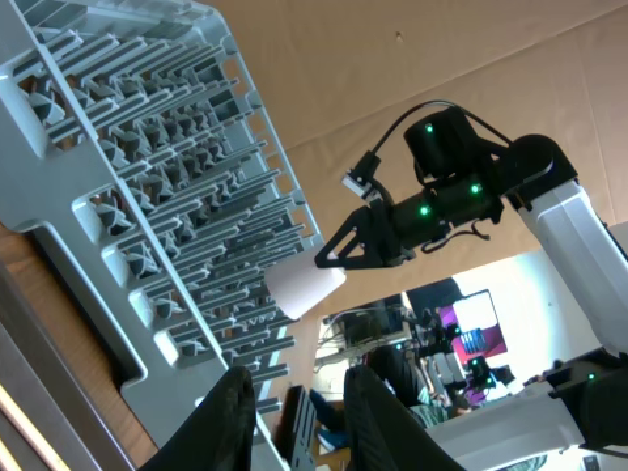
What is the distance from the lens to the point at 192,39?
2.177 feet

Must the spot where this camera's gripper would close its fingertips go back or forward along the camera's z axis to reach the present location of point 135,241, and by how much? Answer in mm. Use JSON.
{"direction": "forward", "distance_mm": 214}

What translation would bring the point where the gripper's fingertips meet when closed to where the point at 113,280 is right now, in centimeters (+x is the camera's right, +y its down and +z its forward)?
(-14.9, 0.0, 22.2)

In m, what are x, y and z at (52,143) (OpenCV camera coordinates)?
(-0.183, -0.065, 0.289)

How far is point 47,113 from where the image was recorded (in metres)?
0.287

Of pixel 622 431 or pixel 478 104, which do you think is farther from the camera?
pixel 478 104

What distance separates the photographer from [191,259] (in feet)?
1.440

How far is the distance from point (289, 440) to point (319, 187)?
0.525 meters

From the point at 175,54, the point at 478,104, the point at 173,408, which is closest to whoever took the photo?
the point at 173,408

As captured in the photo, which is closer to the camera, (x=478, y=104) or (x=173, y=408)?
(x=173, y=408)

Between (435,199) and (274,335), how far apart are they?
29.4cm

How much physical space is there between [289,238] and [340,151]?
29.0 cm

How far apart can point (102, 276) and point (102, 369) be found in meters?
0.089

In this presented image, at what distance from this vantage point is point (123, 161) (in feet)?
1.463

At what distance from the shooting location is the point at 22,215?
0.300 meters

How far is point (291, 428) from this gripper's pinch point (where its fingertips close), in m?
0.586

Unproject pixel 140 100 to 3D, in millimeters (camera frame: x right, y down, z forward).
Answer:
(-154, -120, 370)

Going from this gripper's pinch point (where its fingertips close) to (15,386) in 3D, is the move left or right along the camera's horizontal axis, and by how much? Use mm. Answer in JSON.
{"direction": "left", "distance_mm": 193}

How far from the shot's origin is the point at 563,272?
454mm

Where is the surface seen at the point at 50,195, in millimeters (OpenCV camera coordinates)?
(-187, -28, 294)

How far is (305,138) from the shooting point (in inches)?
35.76

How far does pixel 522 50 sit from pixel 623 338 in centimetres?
60.9

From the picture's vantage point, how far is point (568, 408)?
0.434 m

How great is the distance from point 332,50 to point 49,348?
29.13 inches

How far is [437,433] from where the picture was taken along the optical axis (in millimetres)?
486

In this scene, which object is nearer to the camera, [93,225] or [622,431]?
[93,225]

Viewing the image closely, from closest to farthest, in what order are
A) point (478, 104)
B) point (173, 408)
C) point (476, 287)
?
point (173, 408)
point (478, 104)
point (476, 287)
